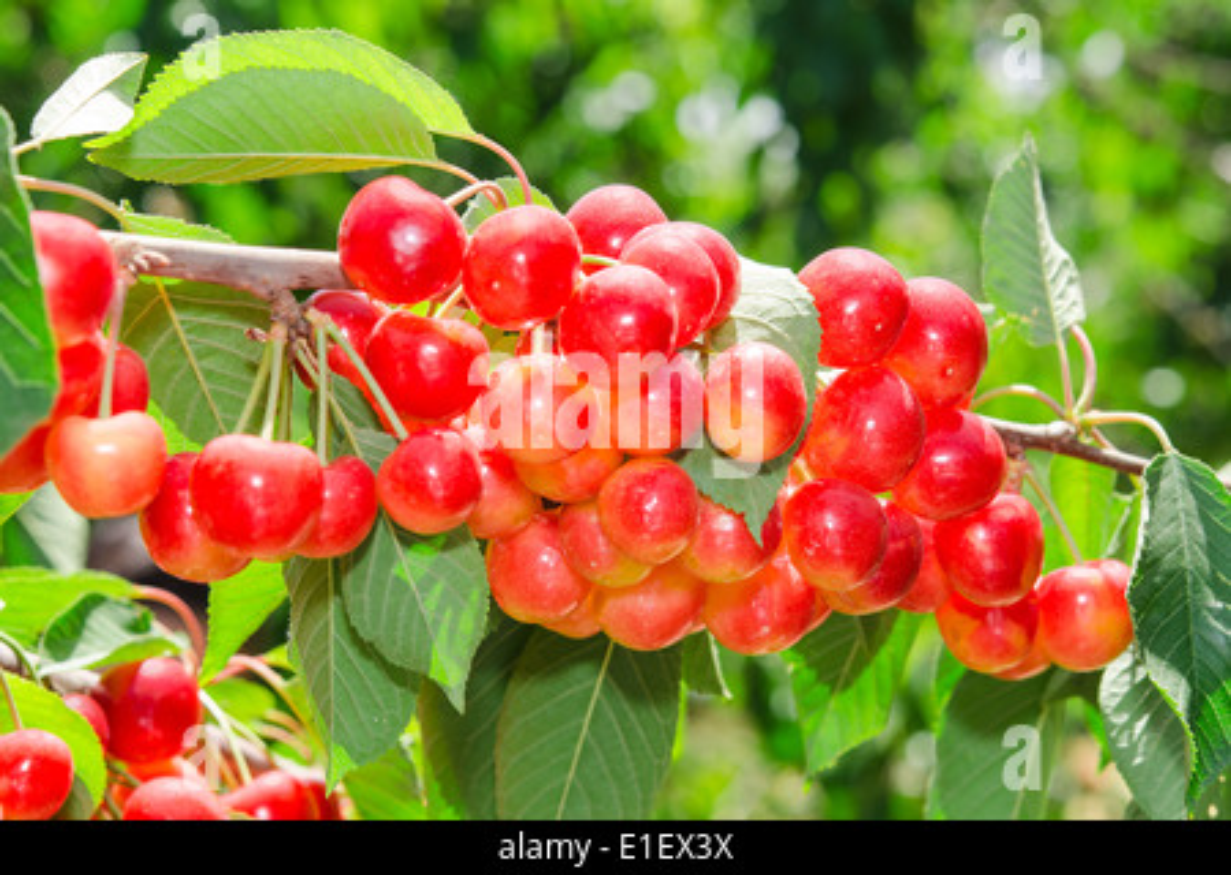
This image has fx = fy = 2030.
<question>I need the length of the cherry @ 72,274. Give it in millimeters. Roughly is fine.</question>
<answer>It's 21mm long.</answer>
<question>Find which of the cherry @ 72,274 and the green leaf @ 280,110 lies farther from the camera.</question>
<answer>I'd go with the green leaf.</answer>
